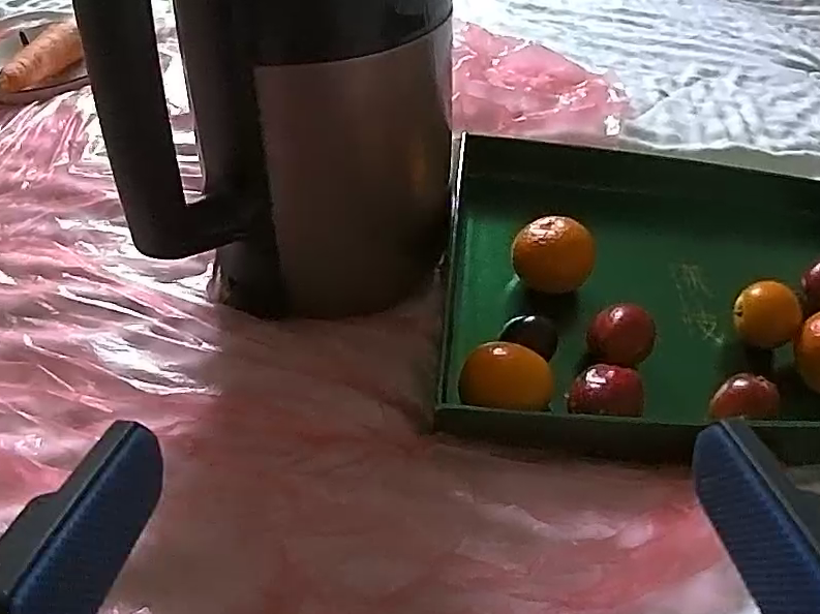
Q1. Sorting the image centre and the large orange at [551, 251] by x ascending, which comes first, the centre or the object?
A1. The centre

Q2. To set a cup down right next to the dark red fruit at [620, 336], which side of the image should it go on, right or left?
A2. Right

